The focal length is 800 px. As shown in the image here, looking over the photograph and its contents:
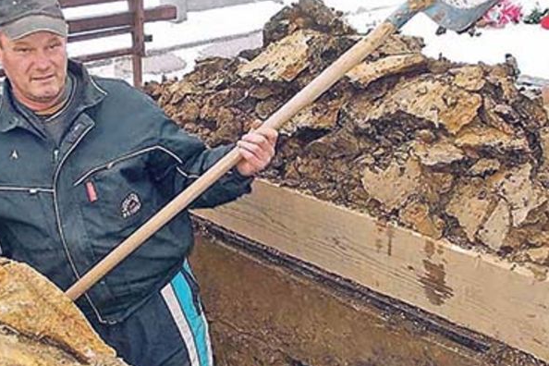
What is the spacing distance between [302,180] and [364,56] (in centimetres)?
70

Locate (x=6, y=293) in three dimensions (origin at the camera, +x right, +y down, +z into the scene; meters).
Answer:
(-0.54, 0.22, 1.63)

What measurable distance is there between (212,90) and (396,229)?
1.23 metres

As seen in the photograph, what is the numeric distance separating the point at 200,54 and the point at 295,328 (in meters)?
4.84

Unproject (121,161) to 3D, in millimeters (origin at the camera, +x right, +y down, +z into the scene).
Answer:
(-431, -61, 2255)

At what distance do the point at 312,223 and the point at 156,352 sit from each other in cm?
70

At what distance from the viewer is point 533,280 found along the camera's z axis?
2.24 meters

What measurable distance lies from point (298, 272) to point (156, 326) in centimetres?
69

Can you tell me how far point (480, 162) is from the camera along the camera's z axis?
2587 millimetres

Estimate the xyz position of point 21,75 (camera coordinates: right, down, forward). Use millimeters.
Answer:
(-692, -294, 2170)

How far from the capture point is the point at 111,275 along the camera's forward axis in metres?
2.32

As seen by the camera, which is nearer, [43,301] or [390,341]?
[43,301]

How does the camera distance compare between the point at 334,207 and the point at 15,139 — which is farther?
the point at 334,207

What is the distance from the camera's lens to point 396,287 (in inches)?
102

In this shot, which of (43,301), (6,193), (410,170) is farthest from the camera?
(410,170)

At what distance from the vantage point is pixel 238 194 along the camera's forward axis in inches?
91.9

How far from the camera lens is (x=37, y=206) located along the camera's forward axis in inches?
87.3

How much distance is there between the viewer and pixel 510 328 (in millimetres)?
2340

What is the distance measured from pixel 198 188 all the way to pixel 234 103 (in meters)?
1.12

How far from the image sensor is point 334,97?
118 inches

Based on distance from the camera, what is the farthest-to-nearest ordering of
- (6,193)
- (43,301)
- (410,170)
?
1. (410,170)
2. (6,193)
3. (43,301)

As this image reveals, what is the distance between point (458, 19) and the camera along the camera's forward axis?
2.51m

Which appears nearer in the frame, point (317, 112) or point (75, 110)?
point (75, 110)
